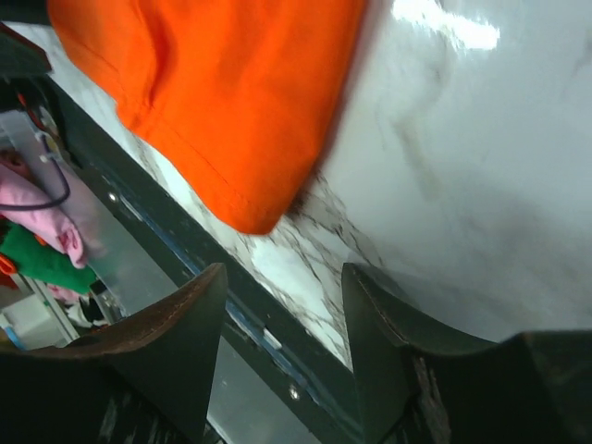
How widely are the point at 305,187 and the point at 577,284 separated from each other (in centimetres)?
9.2

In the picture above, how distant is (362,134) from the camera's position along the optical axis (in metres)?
0.113

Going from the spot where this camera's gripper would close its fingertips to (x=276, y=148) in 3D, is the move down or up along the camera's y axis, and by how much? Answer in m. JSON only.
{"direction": "up", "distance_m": 0.046}

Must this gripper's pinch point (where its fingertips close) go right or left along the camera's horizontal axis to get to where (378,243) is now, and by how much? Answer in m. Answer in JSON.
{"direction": "right", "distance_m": 0.035}

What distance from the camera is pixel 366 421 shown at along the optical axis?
3.99 inches

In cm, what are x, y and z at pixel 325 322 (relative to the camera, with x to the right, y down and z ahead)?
(1.4, 5.1, 18.7)

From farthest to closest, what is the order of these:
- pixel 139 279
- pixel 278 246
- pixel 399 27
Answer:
1. pixel 139 279
2. pixel 278 246
3. pixel 399 27

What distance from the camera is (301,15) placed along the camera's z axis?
9.6cm

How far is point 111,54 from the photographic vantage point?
182mm

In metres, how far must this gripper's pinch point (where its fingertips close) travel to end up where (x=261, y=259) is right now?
0.055

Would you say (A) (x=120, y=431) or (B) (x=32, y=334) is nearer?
(A) (x=120, y=431)

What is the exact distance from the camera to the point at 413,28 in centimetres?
8.6

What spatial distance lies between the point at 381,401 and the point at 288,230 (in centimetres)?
9.8

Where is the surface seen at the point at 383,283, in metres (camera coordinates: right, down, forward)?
(0.033, 0.023, 0.141)

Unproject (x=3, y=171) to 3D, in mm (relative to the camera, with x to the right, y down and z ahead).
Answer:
(-518, -92, 629)

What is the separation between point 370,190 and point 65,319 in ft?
7.339

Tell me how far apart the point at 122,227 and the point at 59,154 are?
13.4 centimetres

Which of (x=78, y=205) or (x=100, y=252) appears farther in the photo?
(x=100, y=252)

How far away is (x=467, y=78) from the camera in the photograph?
0.274 ft

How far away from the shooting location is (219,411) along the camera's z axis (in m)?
0.533

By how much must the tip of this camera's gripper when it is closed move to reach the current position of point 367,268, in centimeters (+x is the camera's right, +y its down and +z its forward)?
(3.3, -0.2, -0.6)

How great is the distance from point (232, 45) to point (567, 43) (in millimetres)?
91

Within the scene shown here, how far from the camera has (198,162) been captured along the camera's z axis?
0.153 m

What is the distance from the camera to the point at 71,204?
1.798ft

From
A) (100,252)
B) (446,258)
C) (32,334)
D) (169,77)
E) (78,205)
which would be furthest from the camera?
(32,334)
